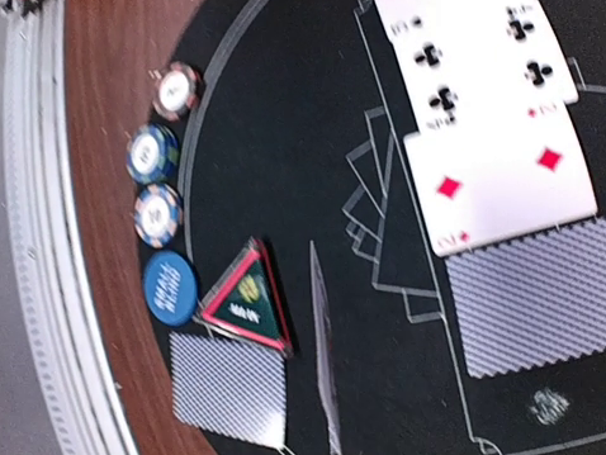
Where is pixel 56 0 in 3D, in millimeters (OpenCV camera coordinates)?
(-289, -262, 397)

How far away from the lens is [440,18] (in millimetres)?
207

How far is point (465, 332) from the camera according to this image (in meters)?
0.20

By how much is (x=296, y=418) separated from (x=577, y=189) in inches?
7.82

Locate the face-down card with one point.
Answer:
[538, 298]

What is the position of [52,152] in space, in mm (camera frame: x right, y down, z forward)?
(-242, -73, 364)

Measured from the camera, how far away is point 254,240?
0.25m

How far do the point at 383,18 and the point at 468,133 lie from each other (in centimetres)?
8.4

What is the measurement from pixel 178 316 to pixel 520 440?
8.64 inches

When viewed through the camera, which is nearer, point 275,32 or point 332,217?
point 332,217

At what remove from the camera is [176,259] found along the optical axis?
0.904 ft

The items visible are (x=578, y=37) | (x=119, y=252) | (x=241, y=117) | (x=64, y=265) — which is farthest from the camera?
(x=64, y=265)

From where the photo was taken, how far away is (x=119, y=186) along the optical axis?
12.36 inches

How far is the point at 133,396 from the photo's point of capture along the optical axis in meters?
0.30

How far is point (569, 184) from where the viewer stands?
0.578 ft

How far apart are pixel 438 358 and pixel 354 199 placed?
0.306 ft

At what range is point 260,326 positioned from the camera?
0.24 metres

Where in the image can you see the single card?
(325, 364)

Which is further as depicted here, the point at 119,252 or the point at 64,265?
the point at 64,265
